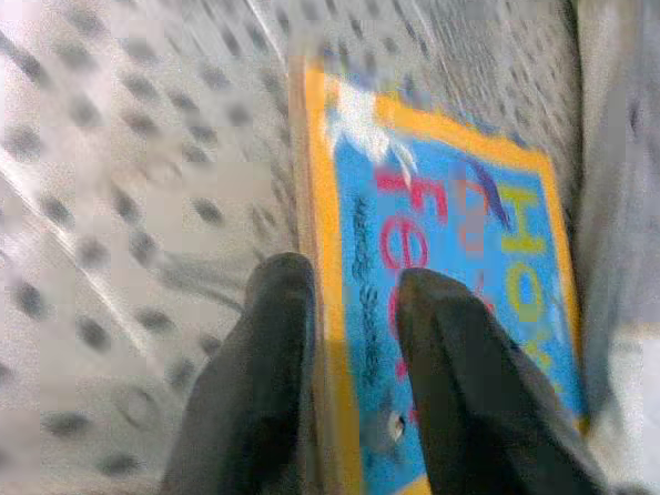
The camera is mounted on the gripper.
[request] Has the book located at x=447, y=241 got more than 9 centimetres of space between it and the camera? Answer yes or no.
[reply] yes
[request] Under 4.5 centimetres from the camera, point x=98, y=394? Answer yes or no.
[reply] no
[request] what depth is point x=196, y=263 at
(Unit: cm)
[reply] Maybe 12.5 centimetres.
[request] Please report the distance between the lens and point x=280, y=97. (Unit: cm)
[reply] Around 15.1 centimetres.
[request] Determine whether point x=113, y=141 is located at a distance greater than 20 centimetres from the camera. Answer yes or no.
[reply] no
